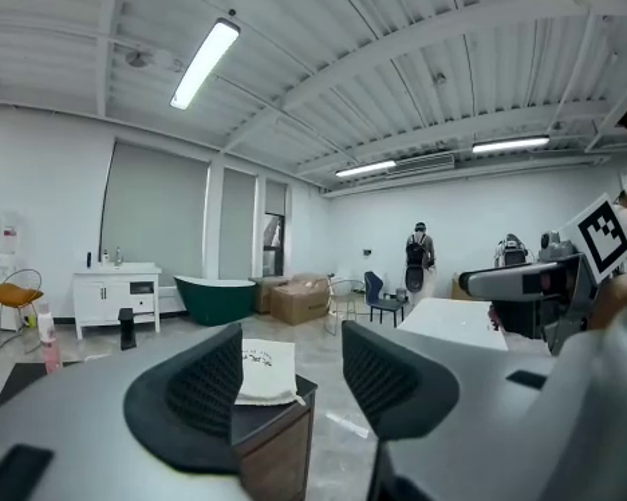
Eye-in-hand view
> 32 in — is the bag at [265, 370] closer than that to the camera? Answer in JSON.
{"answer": true}
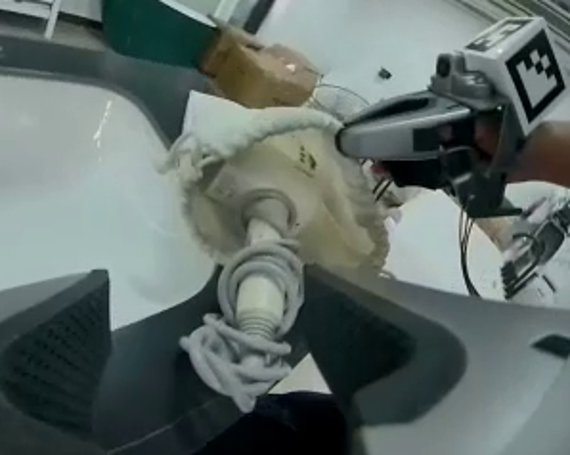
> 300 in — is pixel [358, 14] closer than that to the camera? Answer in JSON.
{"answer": true}
